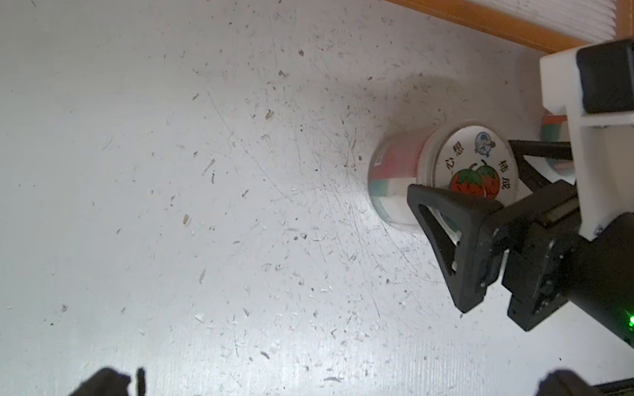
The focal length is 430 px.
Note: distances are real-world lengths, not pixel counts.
Measure how far the spot at [62, 15] and the spot at [231, 337] are from each other. Answer in a sentence.
Between the spot at [62, 15] and the spot at [231, 337], the distance is 23.2 cm.
Distance of the spot at [192, 176] from the lens? Answer in a sentence.
The spot at [192, 176] lies at roughly 30.5 cm from the camera.
hey which is further back, the spot at [533, 257] or the spot at [289, 11]
Answer in a sentence.
Of the two, the spot at [533, 257] and the spot at [289, 11], the farther is the spot at [289, 11].
What's the range from the camera to the spot at [249, 177]? Answer in a sentence.
Relative to the camera, the spot at [249, 177] sits at a depth of 32.0 cm.
Estimate depth: the spot at [62, 15]. Answer in a sentence.
The range from the camera to the spot at [62, 15] is 27.0 cm.
How much distance separates the camera from the spot at [231, 337]? Answer in a sentence.
The camera depth at the spot at [231, 337] is 32.0 cm.
How far is it from the spot at [289, 11] over to the spot at [89, 124]? Answer in a sentence.
A string stretched from the spot at [289, 11] to the spot at [89, 124] would measure 16.4 cm.
